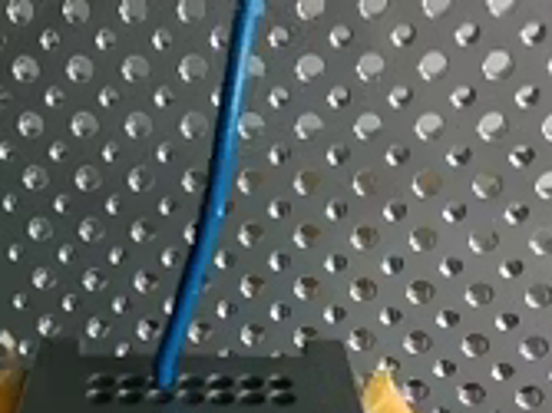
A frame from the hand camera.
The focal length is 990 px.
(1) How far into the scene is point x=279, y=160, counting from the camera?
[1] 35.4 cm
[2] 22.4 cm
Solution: [1]
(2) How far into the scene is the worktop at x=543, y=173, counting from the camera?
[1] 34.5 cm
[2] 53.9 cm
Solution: [1]
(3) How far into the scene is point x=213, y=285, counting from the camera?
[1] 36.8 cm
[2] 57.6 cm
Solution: [1]
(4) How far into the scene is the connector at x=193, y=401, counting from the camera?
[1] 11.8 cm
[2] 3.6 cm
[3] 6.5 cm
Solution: [1]
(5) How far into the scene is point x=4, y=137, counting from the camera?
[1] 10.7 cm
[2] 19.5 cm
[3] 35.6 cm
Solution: [3]
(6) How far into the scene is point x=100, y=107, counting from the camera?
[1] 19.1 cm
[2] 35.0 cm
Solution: [2]
